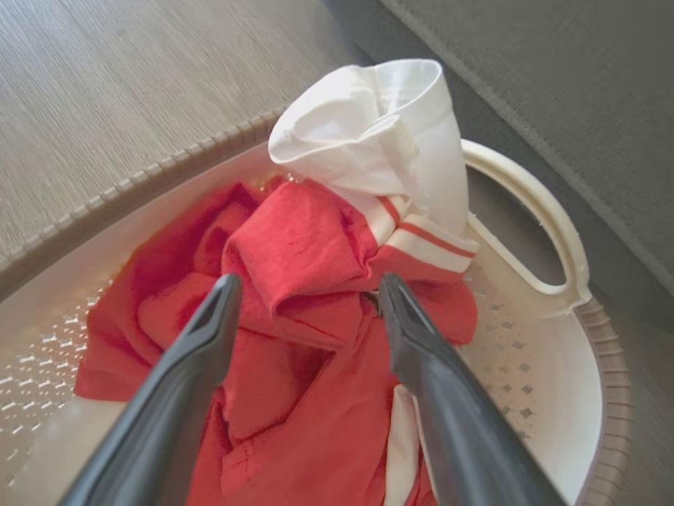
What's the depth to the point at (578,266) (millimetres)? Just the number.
165
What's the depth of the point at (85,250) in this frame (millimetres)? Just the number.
145
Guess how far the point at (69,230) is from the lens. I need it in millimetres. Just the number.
134
